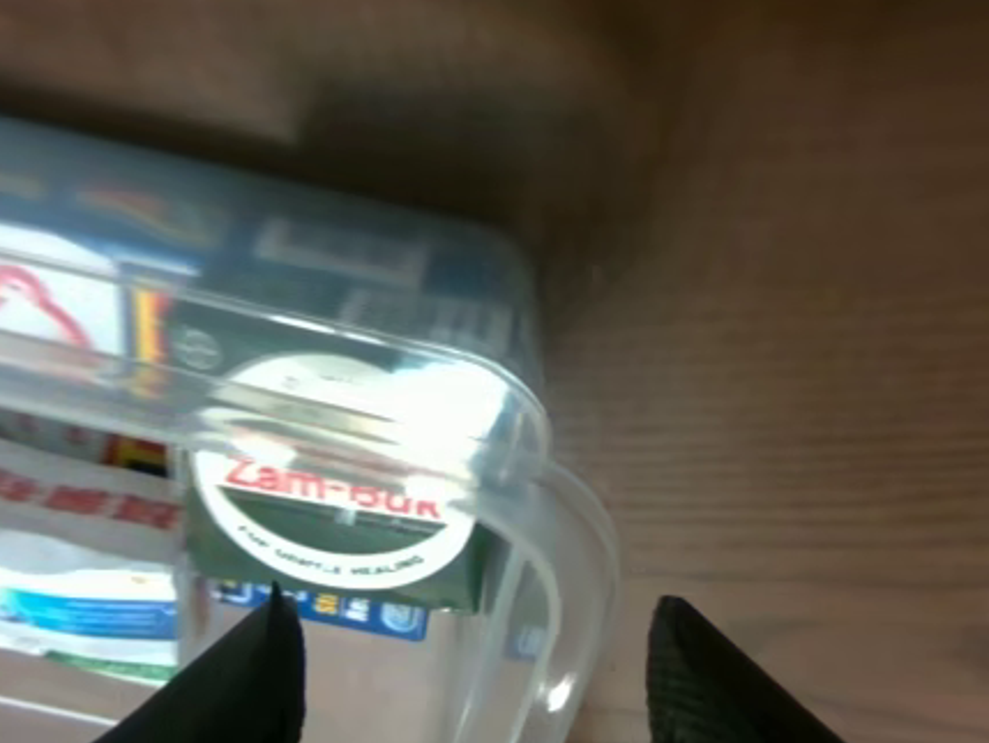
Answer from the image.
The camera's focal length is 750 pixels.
**Question:** Quick check: fingertips to the tin at (321, 513), along the approach axis, how far? Use a full sentence.
**Answer:** The forward offset of the tin at (321, 513) from the gripper's fingertips along the tool axis is 5.3 cm.

**Question:** I need to line up with the tin at (321, 513). How far sideways? Use a full sentence.
**Answer:** Relative to the jaws, the side-to-side position of the tin at (321, 513) is 3.1 cm to the left.

